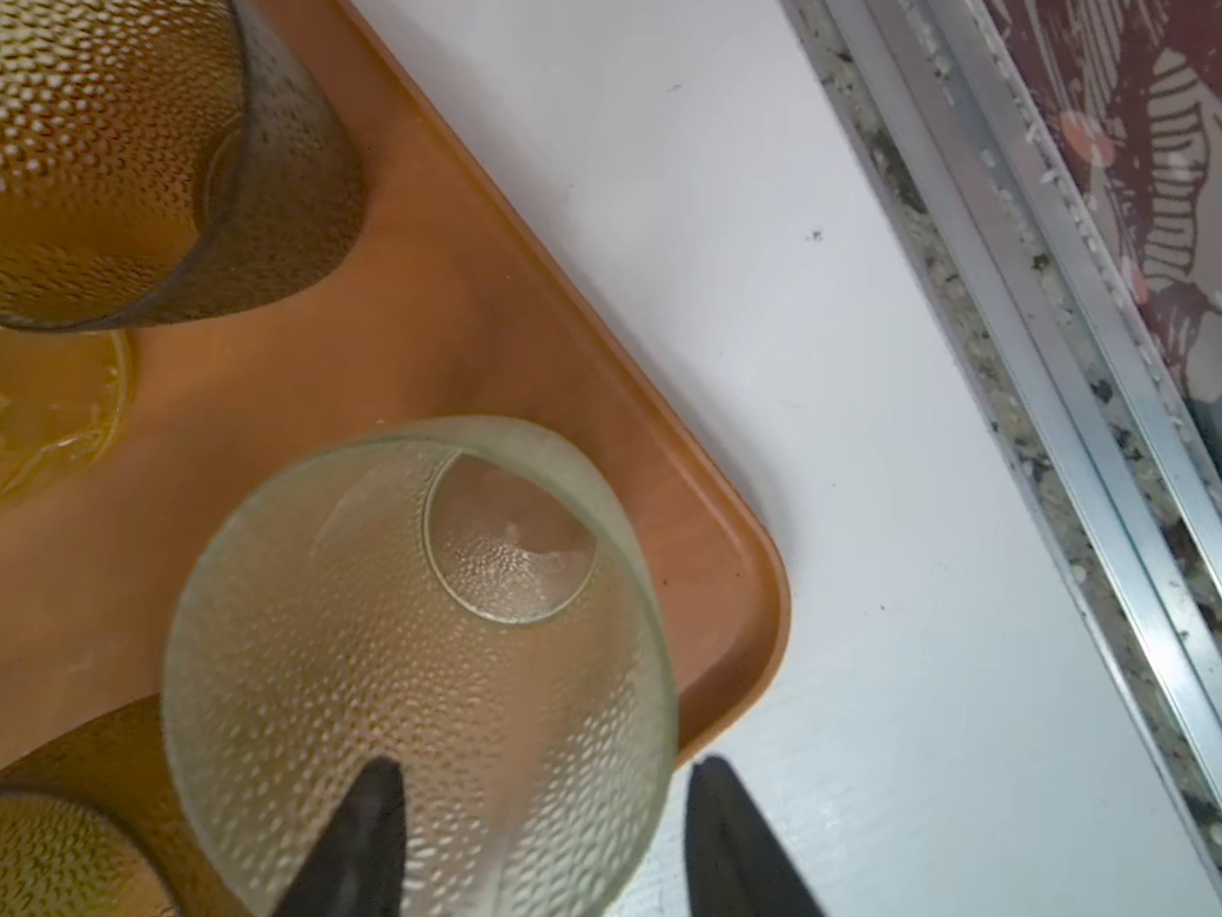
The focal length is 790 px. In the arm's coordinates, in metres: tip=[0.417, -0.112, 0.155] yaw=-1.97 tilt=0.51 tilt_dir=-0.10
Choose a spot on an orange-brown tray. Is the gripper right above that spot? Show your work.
Orange-brown tray: pixel (5, 638)
Where the gripper would land: (616, 537)
Gap right in the image: about -0.195 m
Gap up in the image: about -0.034 m
Image right, in the arm's axes = (cos(yaw), sin(yaw)) = (cos(-1.97), sin(-1.97)) = (-0.389, -0.921)
Image up, in the arm's axes = (-sin(yaw), cos(yaw)) = (0.921, -0.389)
Move = gap right * image right + gap up * image up = -0.195 * (-0.389, -0.921) + (-0.034) * (0.921, -0.389) = (0.045, 0.193) m
New position = tip + move = (0.417, -0.112) + (0.045, 0.193) = (0.462, 0.081) m
Distance to move = sqrt(0.045^2 + 0.193^2) = 0.198 m
Lined up (within 0.02 m)? 0.198 >= 0.02, so no
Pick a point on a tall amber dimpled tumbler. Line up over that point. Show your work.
Tall amber dimpled tumbler: pixel (107, 154)
Where the gripper would land: (616, 537)
Gap right in the image: about -0.122 m
Gap up in the image: about 0.096 m
Image right, in the arm's axes = (cos(yaw), sin(yaw)) = (cos(-1.97), sin(-1.97)) = (-0.389, -0.921)
Image up, in the arm's axes = (-sin(yaw), cos(yaw)) = (0.921, -0.389)
Move = gap right * image right + gap up * image up = -0.122 * (-0.389, -0.921) + 0.096 * (0.921, -0.389) = (0.136, 0.075) m
New position = tip + move = (0.417, -0.112) + (0.136, 0.075) = (0.553, -0.037) m
Distance to move = sqrt(0.136^2 + 0.075^2) = 0.155 m
Lined up before the move (within 0.02 m)? 0.155 >= 0.02, so no
